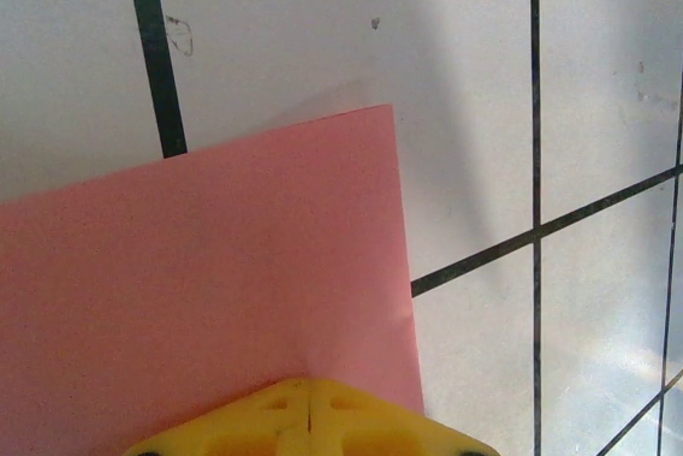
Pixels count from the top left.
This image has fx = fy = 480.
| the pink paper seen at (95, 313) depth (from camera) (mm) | 67 |
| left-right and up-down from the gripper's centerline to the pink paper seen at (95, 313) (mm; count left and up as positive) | (30, 32) |
